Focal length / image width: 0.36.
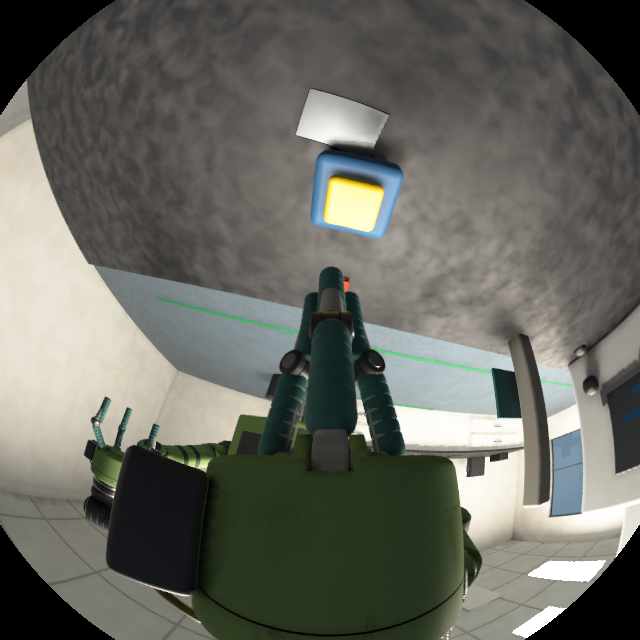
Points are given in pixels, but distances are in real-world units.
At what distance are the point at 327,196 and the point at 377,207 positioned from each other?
55 millimetres

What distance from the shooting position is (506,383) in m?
0.416

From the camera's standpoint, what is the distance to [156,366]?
381.7 centimetres

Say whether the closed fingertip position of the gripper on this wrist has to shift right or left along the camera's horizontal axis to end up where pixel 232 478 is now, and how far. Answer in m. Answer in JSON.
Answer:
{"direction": "left", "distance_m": 0.026}

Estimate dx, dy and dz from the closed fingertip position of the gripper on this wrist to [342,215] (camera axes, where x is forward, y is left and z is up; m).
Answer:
(0.102, -0.018, 0.106)

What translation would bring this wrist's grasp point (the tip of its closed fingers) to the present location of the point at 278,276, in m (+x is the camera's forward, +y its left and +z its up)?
(0.312, 0.089, 0.077)

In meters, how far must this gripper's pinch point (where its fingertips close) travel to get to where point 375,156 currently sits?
0.231

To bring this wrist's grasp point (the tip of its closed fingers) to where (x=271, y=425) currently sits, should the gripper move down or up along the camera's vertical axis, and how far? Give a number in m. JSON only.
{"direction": "down", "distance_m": 0.055}

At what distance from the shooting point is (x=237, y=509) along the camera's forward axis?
32 millimetres

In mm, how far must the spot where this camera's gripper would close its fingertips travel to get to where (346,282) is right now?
282

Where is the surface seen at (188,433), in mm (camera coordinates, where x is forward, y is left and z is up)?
(3864, 2774, -2394)

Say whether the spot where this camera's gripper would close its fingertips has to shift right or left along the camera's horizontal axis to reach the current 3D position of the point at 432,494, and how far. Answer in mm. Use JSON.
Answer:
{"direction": "right", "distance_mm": 17}

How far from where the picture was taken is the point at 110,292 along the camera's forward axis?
2369mm

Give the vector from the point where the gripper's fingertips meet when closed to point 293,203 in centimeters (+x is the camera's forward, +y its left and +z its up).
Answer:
(18.0, 4.7, 16.5)

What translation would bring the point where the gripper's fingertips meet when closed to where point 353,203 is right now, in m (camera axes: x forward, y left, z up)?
(0.088, -0.029, 0.114)

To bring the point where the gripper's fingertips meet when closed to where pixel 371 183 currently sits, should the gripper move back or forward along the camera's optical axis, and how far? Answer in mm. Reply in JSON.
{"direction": "forward", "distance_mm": 71}

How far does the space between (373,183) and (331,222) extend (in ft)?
0.218

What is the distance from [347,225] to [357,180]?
0.055 metres

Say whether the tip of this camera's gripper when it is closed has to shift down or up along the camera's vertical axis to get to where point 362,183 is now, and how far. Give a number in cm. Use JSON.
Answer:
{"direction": "up", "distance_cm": 13.0}

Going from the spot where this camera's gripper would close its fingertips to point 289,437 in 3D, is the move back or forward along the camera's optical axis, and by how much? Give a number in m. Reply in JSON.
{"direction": "back", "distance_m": 0.044}
